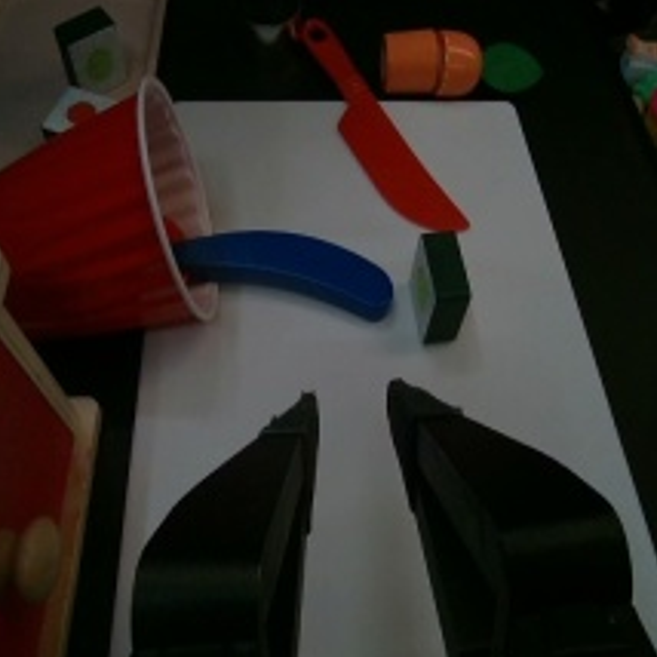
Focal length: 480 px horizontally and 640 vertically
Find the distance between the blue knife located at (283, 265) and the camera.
253mm

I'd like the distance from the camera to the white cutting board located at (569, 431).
238mm

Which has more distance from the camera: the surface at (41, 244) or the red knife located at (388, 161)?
the red knife located at (388, 161)

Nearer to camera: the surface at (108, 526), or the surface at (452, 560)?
the surface at (452, 560)

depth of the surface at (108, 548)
213mm

